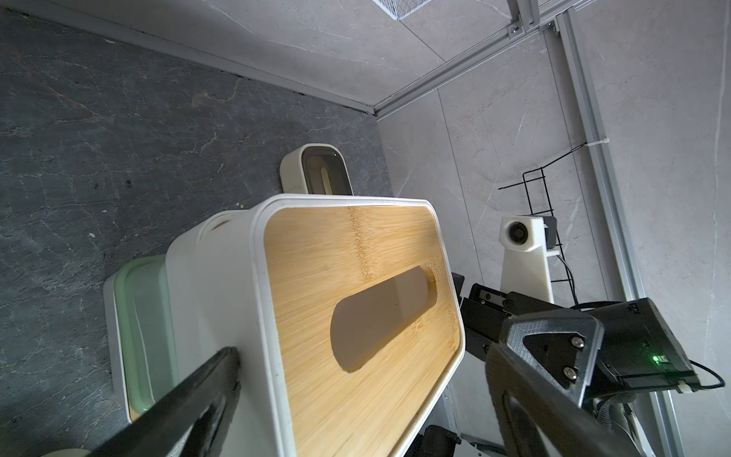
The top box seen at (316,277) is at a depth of 11.2 cm.
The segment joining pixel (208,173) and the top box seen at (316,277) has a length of 35.0 cm.
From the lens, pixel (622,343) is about 22.8 cm away.
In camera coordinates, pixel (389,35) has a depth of 50.9 cm.
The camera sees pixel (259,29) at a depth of 41.0 cm.
